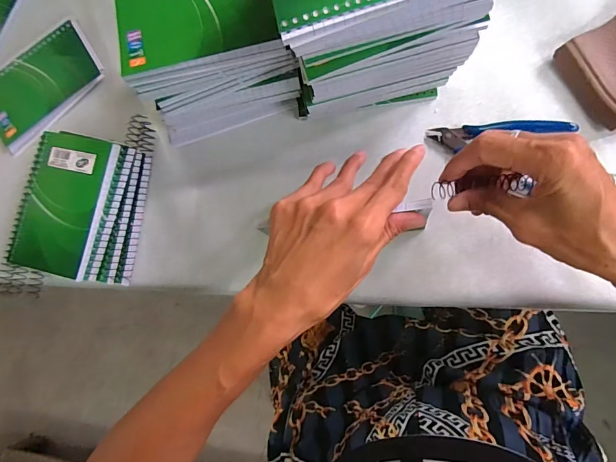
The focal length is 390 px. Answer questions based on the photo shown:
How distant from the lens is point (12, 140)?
0.443m

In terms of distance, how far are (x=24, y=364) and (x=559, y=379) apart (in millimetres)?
1622

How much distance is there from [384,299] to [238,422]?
44.07 inches

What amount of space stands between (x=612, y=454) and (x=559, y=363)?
38.35 inches

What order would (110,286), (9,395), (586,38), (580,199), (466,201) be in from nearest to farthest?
1. (580,199)
2. (466,201)
3. (586,38)
4. (110,286)
5. (9,395)

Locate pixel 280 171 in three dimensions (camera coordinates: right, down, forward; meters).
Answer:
(-0.025, -0.056, 0.376)

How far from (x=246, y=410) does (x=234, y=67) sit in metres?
1.211

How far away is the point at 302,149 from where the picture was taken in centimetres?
37.4

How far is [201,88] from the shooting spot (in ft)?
1.100

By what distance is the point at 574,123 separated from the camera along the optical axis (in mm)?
322

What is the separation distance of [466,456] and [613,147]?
0.295 meters

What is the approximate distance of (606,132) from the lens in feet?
1.036

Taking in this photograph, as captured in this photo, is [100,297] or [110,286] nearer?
[110,286]

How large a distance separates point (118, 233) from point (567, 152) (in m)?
0.371

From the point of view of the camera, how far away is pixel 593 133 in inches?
12.63

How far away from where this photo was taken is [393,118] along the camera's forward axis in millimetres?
361

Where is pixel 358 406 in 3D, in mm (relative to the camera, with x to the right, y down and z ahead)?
(61, 210, 448)

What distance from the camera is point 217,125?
39.0 cm

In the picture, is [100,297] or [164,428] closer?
[164,428]

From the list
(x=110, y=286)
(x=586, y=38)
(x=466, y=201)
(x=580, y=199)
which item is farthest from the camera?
(x=110, y=286)

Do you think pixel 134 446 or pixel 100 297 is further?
pixel 100 297

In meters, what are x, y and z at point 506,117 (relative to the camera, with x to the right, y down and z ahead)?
(0.179, -0.102, 0.340)

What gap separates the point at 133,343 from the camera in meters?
1.388
